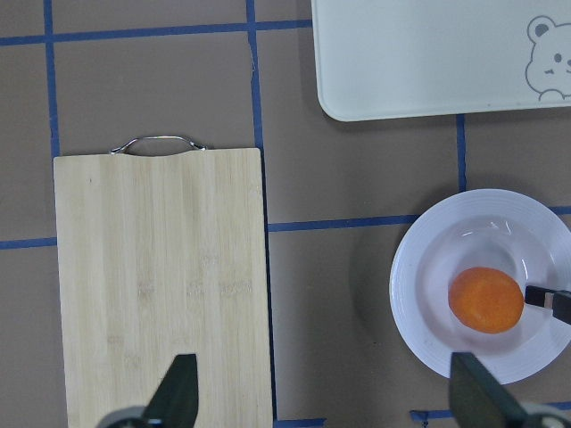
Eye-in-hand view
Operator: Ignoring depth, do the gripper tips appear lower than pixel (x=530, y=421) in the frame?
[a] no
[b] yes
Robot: [a]
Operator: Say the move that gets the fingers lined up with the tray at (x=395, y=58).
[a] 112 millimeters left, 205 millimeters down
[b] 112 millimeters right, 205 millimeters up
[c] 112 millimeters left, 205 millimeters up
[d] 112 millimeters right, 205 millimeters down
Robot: [b]
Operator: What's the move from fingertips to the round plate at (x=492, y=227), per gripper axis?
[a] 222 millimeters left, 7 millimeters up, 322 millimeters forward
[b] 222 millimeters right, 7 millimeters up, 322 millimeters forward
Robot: [b]
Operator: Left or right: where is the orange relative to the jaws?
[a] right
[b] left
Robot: [a]
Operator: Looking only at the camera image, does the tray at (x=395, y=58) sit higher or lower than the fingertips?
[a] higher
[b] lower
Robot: [a]
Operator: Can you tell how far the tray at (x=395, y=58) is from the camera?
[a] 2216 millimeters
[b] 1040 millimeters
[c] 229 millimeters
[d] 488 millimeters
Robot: [d]
